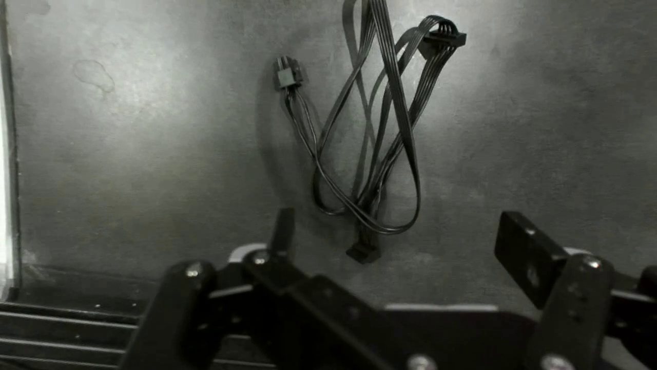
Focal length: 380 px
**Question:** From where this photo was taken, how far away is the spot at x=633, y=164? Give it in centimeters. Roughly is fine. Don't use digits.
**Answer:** thirty centimetres

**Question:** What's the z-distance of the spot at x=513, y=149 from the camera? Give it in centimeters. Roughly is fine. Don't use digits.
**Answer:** twenty-nine centimetres

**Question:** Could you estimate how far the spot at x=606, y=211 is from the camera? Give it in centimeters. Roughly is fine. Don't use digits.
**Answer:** thirty centimetres

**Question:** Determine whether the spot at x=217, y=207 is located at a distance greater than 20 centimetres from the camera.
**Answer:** yes

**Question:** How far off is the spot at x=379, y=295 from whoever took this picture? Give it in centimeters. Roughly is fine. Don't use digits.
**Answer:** thirty-one centimetres

